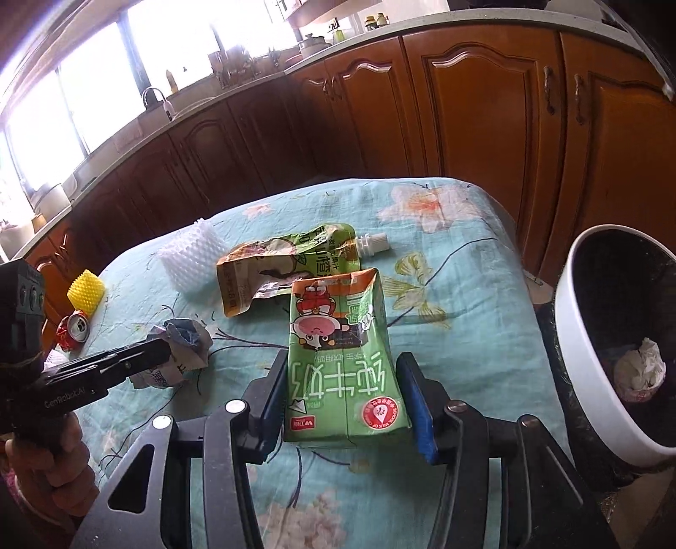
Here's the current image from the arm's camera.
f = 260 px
How wide must the gripper open to fit around the green milk carton? Tell me briefly. About 4.3 centimetres across.
What is the distance between the camera and the green milk carton? Tell me briefly. Roughly 10.5 centimetres.
